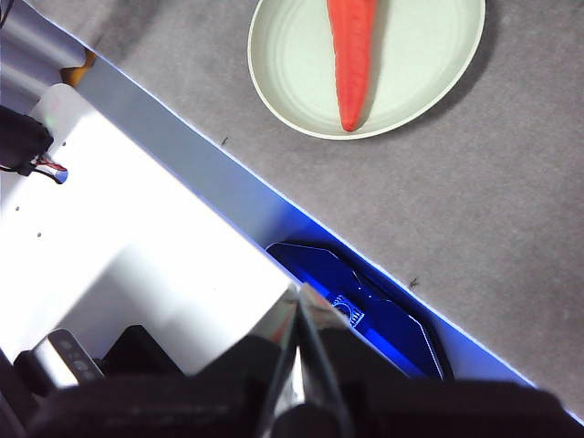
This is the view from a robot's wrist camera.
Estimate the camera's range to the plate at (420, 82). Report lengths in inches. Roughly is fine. 13 in
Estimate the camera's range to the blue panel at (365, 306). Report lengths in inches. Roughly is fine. 37 in
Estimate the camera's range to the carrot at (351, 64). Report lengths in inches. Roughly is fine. 13 in
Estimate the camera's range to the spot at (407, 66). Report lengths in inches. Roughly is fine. 14 in
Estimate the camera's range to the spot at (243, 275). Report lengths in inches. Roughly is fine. 14 in
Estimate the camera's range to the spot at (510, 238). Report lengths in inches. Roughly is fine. 12 in
